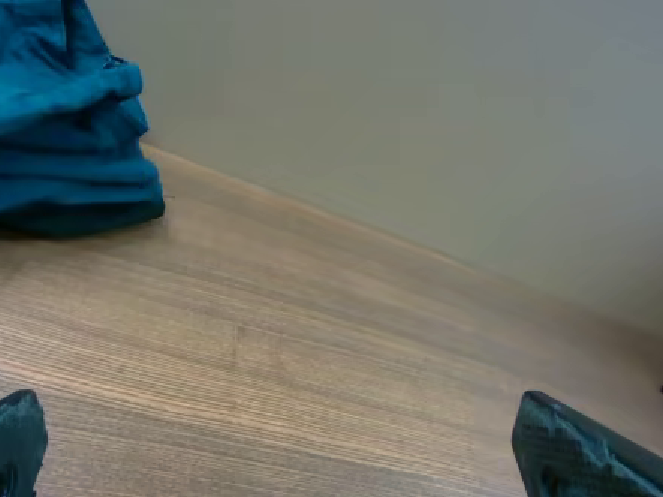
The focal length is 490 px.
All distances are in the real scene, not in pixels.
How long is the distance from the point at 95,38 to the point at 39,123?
207 mm

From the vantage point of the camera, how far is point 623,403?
1.981 ft

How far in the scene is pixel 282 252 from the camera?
51.2 cm

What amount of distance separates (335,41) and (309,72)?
4.4 cm

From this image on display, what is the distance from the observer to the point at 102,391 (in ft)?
0.900

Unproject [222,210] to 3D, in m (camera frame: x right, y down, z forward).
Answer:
(-0.120, -0.042, 0.523)

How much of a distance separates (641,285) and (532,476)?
0.854 meters

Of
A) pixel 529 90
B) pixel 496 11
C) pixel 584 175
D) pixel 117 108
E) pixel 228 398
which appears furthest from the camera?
pixel 584 175

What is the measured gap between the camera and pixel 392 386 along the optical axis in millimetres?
414

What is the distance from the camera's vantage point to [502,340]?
0.586 metres

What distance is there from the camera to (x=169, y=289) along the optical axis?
37.6cm

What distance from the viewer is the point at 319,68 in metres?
0.548

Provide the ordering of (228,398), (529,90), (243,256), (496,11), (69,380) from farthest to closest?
(529,90) > (496,11) > (243,256) > (228,398) > (69,380)

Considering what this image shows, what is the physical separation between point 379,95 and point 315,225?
0.563 feet

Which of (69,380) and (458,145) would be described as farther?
(458,145)

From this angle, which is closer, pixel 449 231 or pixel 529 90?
pixel 529 90

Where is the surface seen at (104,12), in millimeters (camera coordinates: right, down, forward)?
(-238, -247, 482)

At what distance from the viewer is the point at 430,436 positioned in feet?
1.267

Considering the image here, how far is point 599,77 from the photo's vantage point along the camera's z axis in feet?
1.971

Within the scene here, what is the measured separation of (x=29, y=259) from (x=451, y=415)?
0.355m

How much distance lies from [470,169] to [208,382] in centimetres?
46.5

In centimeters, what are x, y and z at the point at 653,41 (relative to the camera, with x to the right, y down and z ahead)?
(36.4, -23.6, 58.5)

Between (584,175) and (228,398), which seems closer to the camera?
(228,398)
